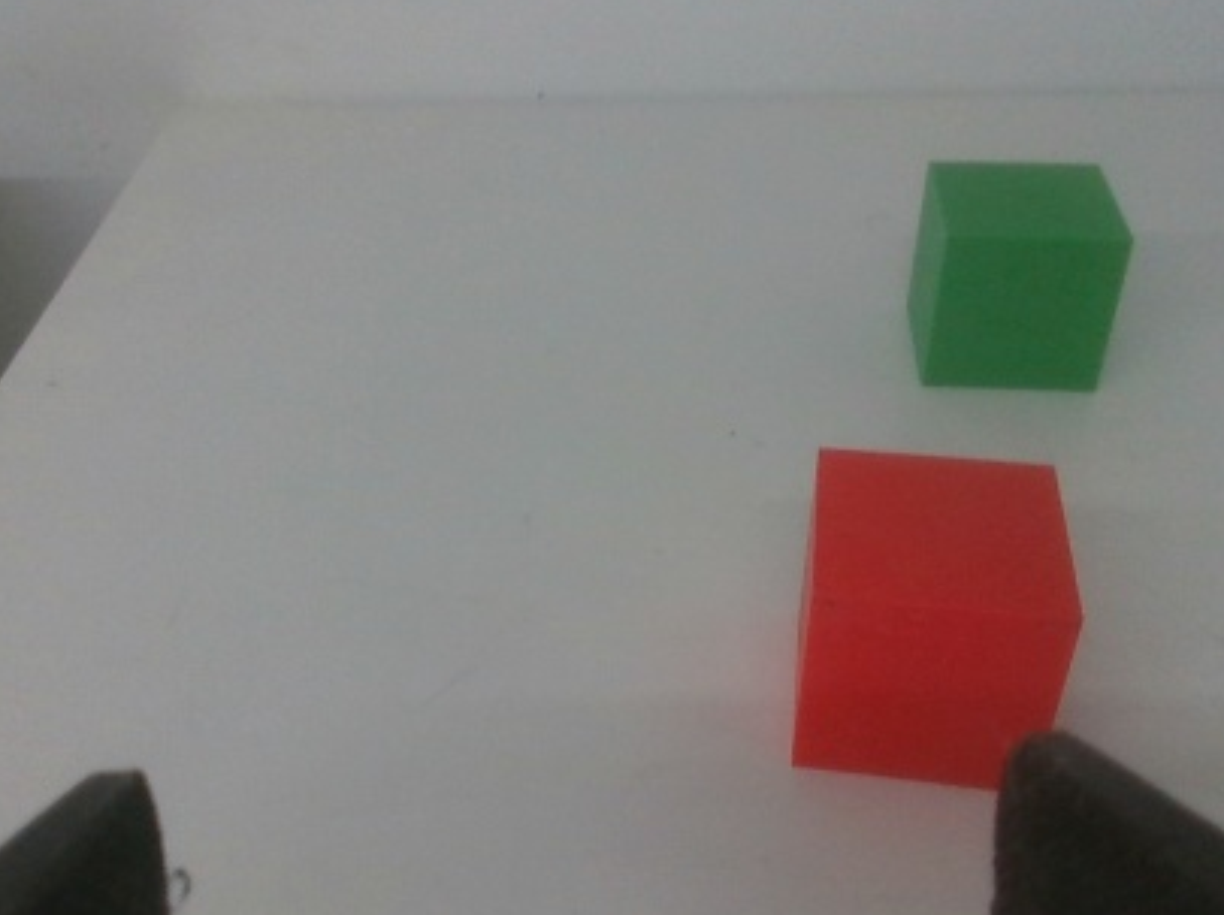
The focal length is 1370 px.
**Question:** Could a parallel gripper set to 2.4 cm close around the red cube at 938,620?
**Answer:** No.

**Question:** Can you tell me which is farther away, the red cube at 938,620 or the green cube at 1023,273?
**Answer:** The green cube.

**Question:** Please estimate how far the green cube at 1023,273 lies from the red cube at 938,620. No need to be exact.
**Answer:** About 16 cm.

